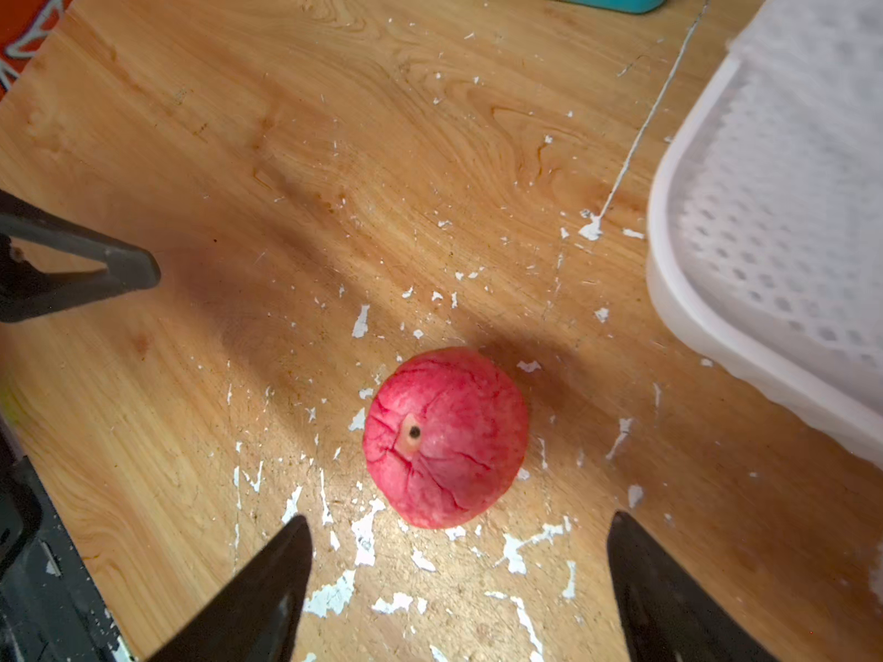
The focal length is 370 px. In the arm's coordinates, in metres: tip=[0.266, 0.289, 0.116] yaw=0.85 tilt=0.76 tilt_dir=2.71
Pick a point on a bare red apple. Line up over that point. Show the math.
Bare red apple: pixel (445, 438)
Going straight down, the gripper lands at: (497, 499)
Offset right in the image ≈ -0.016 m
Offset up in the image ≈ 0.021 m
Image right, in the arm's axes = (cos(yaw), sin(yaw)) = (cos(0.85), sin(0.85)) = (0.660, 0.751)
Image up, in the arm's axes = (-sin(yaw), cos(yaw)) = (-0.751, 0.660)
Move = offset right × image right + offset up × image up = -0.016 × (0.660, 0.751) + 0.021 × (-0.751, 0.660) = (-0.026, 0.002) m
Goal = tip + move = (0.266, 0.289) + (-0.026, 0.002) = (0.240, 0.291) m
Length of the move = √((-0.026)² + 0.002²) = 0.026 m
Lined up to begin with (within 0.02 m)? 0.026 ≥ 0.02, so no
